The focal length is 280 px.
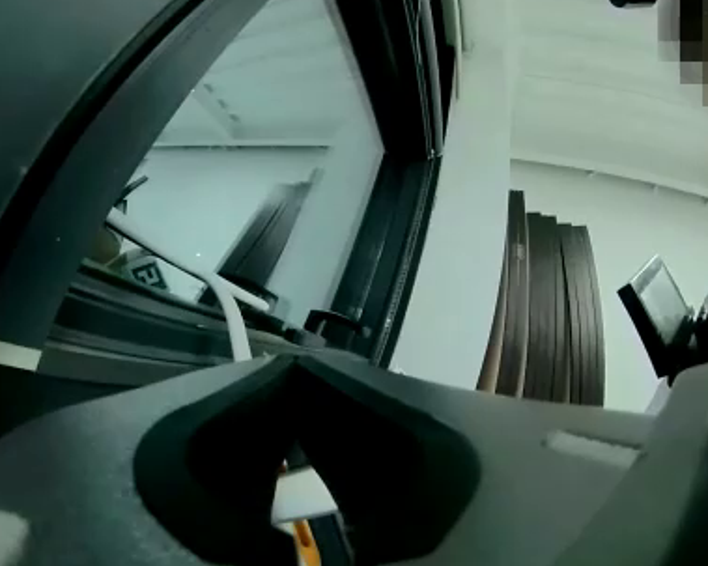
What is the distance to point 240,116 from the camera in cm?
243.5

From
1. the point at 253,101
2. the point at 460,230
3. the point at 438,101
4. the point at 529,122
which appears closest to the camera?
the point at 438,101

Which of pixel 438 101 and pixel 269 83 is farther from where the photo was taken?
pixel 269 83

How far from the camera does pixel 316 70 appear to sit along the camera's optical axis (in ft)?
5.595

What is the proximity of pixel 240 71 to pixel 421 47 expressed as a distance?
2.115 m

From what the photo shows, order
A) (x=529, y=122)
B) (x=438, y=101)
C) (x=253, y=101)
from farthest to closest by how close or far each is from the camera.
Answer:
(x=253, y=101), (x=529, y=122), (x=438, y=101)

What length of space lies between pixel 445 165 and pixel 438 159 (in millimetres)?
33

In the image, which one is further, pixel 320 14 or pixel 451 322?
pixel 320 14

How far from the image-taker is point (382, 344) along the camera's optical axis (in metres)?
0.784

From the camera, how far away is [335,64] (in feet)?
5.334

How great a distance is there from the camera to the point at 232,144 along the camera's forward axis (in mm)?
2761

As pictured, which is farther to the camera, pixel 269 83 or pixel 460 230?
pixel 269 83

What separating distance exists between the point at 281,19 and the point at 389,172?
4.937 ft

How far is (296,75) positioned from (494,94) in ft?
5.144

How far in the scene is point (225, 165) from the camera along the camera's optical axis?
106.73 inches

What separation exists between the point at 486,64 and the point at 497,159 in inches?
22.29

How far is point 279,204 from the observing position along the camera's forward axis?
4.310ft

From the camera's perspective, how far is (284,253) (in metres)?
0.961

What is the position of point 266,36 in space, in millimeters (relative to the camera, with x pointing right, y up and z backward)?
(-557, 1745, -1450)

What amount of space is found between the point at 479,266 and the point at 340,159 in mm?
616

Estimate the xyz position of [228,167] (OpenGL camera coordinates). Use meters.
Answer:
(-1.357, 1.255, -2.696)

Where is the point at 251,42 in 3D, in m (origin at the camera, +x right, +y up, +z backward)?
(-0.700, 1.784, -1.510)

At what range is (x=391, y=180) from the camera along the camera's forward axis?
921 mm
